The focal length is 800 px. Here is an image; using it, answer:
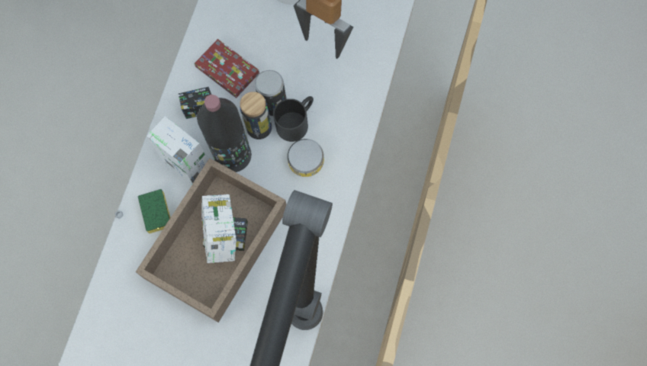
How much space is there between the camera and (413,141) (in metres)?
2.691

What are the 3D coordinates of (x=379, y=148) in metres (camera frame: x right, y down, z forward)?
(0.189, -0.117, 2.687)

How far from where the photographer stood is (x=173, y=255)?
1.800 meters

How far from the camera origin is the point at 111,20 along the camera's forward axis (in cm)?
286.7

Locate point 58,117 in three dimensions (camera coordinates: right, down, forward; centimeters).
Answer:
(-91.8, -22.9, 275.5)

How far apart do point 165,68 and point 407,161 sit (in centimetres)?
91.1

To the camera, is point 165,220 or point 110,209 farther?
point 110,209

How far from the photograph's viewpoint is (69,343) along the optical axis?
1.748 m

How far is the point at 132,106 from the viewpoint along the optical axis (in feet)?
9.053

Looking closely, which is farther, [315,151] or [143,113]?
[143,113]

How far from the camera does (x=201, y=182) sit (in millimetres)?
1785

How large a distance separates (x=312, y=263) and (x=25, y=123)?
5.639 ft

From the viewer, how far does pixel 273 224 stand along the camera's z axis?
177.2 cm

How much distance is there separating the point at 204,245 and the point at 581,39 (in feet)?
5.513

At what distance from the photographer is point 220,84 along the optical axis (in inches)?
75.26

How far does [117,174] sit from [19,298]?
1.661ft

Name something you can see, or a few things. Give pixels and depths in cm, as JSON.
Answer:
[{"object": "sponge", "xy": [154, 210], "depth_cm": 180.9}, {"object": "jar", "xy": [255, 115], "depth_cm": 174.9}]

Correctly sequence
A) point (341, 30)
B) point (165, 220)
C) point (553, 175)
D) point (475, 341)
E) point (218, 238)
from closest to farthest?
point (341, 30) < point (218, 238) < point (165, 220) < point (475, 341) < point (553, 175)
